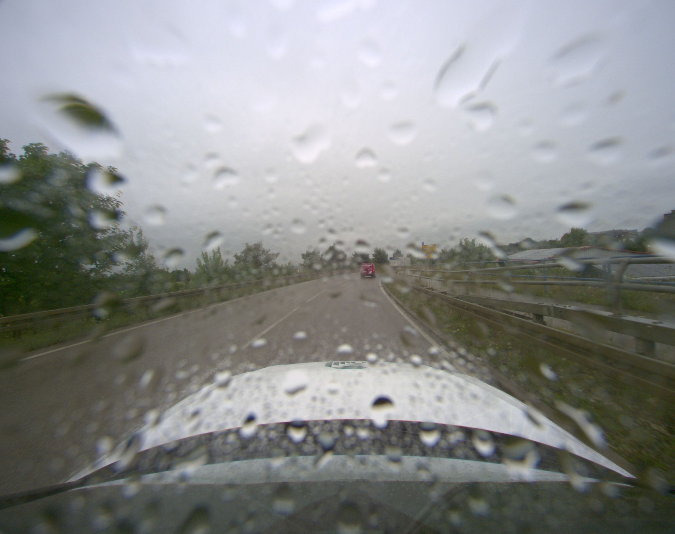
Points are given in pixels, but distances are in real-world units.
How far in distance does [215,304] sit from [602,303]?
12.7 meters

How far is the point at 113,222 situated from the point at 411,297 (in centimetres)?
1200

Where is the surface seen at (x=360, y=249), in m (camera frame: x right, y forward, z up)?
(5.52, 77.16, 4.94)

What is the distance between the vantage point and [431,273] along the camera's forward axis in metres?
22.7

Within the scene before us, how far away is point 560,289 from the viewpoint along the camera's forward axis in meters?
7.66

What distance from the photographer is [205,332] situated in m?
6.05

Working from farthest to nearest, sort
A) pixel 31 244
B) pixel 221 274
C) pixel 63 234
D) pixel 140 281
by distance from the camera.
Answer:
pixel 221 274 > pixel 140 281 > pixel 63 234 > pixel 31 244

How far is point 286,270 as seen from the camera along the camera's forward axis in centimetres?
3716

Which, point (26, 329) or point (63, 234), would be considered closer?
point (26, 329)

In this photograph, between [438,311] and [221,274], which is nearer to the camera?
[438,311]

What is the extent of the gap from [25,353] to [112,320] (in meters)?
2.52

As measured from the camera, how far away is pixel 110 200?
9.74 meters

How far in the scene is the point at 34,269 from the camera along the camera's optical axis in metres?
7.77

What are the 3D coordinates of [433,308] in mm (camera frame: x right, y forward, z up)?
(2725, 7567, -1279)

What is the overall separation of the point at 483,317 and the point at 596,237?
88446 millimetres

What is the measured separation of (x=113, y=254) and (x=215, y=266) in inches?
430

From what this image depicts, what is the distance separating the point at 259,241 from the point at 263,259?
2131 millimetres

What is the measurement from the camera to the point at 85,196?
7.86 m

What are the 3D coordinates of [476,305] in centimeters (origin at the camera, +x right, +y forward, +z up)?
(256, 481, -75)

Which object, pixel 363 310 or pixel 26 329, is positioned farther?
pixel 363 310

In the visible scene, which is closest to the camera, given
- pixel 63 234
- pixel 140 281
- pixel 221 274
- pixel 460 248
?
pixel 63 234

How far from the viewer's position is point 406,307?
8.46m

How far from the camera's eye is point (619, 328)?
2.53m
